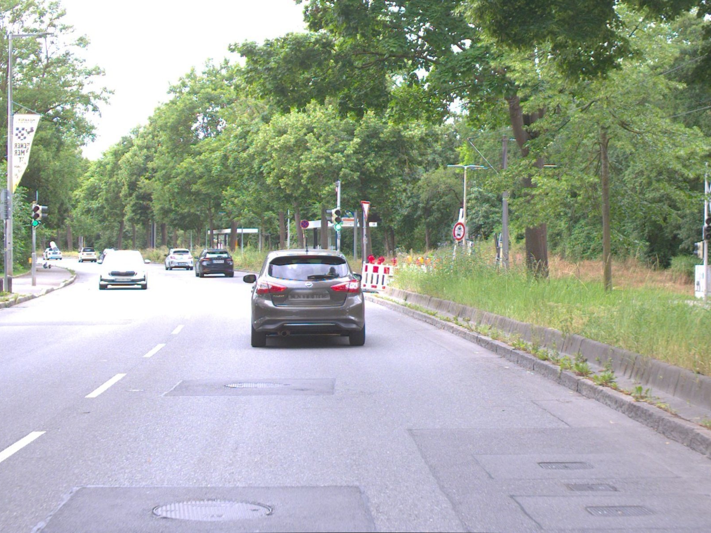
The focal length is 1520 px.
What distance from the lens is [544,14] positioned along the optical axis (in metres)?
18.3

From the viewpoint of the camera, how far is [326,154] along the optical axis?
2434 inches

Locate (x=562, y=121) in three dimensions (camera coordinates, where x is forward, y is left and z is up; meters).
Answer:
(28.94, -3.93, 2.75)

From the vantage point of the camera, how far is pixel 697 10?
17.8 meters

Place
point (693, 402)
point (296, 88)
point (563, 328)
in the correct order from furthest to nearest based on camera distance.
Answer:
1. point (296, 88)
2. point (563, 328)
3. point (693, 402)

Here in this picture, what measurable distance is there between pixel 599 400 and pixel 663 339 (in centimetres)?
96

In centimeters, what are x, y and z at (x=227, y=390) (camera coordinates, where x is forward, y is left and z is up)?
(1645, 138, -133)

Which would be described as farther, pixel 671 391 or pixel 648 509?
pixel 671 391

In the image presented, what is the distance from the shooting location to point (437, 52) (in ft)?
122

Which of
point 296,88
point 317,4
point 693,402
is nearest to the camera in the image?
point 693,402

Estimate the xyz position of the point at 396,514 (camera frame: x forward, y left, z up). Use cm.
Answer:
(879, -24, -142)

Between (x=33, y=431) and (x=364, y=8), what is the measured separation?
2008 centimetres

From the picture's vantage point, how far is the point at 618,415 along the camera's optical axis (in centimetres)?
1387

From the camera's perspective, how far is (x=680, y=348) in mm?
14646

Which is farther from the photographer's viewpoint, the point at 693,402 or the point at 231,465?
the point at 693,402

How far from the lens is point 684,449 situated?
11464 millimetres

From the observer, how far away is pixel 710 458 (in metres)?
11.0

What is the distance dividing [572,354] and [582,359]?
2.10ft

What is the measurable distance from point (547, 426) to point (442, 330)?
15012 millimetres

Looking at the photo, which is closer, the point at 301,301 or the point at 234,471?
the point at 234,471

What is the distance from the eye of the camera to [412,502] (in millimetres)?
9221

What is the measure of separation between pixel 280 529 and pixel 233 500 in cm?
109

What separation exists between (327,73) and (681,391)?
2266 cm
